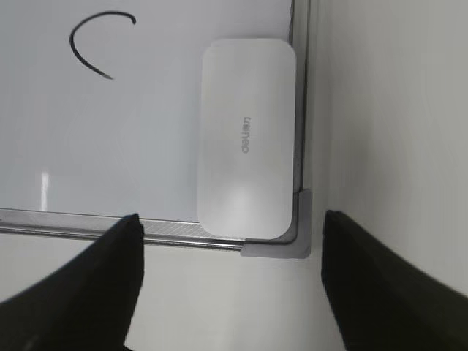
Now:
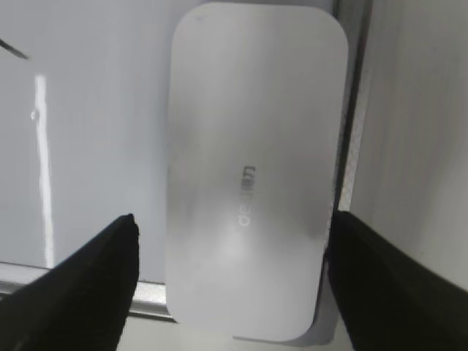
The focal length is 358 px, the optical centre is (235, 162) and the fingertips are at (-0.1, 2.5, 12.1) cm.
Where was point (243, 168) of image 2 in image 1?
[244, 118]
